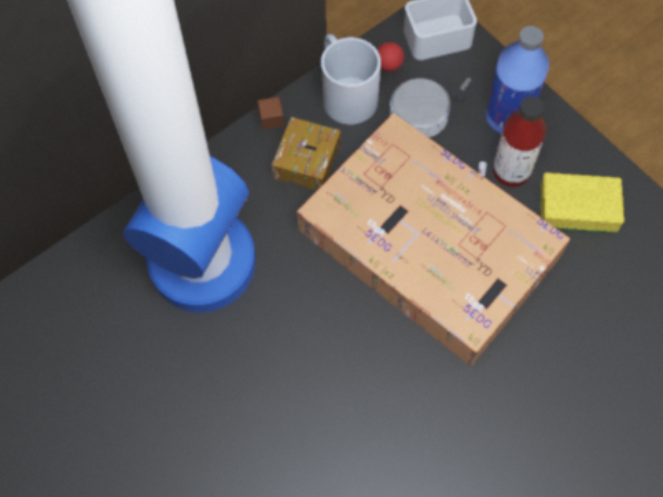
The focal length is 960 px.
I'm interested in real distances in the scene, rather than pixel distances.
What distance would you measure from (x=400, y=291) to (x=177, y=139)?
0.40 m

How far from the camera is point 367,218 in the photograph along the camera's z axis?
1250 millimetres

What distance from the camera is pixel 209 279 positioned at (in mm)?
1241

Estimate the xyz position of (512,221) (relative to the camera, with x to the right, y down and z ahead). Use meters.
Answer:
(0.236, -0.035, 1.246)

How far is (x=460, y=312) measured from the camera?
119.7 centimetres

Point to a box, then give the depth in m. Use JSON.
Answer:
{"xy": [306, 154], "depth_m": 1.313}

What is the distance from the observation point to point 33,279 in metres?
1.28

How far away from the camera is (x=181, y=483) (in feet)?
3.85

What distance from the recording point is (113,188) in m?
1.88

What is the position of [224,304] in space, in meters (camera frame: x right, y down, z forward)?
(-0.139, 0.072, 1.255)

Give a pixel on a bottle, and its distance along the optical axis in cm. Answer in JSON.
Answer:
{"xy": [516, 76], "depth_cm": 124.3}

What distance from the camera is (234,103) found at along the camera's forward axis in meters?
1.94

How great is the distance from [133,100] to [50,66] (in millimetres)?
709

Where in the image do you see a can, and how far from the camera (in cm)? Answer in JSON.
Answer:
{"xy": [422, 105], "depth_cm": 134.8}

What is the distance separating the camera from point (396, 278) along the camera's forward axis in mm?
1216

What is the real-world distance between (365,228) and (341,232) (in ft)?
0.11
